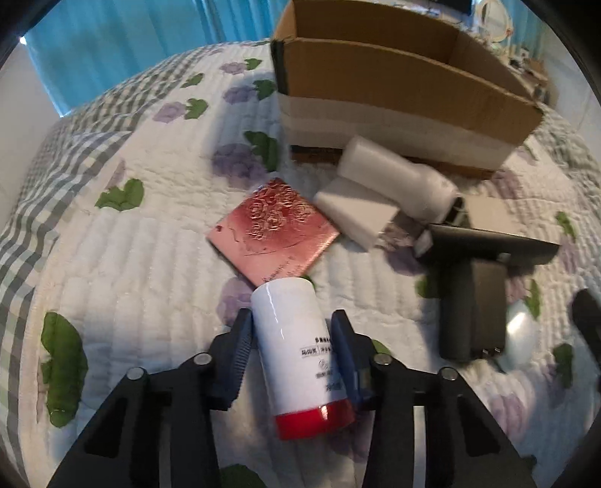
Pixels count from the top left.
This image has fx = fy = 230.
Question: Between the red cap near (314, 421) and point (357, 274), what's closest to the camera?
Options: the red cap near (314, 421) | point (357, 274)
Answer: the red cap near (314, 421)

Question: Who is nearer to the camera, point (325, 68) or point (482, 173)?
Options: point (482, 173) | point (325, 68)
Answer: point (325, 68)

Question: How far is the red embossed card near (278, 233) from where the picture was taken?
Options: 2.4 in | 3.9 in | 6.1 in | 9.7 in
Answer: 6.1 in

Question: Can you tell how far the white adapter near (357, 217) is from the camera?
Options: 6.0 in | 2.9 in
Answer: 6.0 in

Question: Depth estimate for point (454, 201), please.
Options: 9.1 in | 5.5 in
Answer: 5.5 in

Question: Check: point (366, 448) nearer than 8 in to camera?
Options: Yes | No
Answer: Yes

Question: How far off is point (391, 334) from whoever took this picture?
Options: 9.6 in | 5.1 in
Answer: 5.1 in

Question: Estimate the distance from the camera to point (434, 193).
Options: 11.7 in | 5.5 in
Answer: 5.5 in

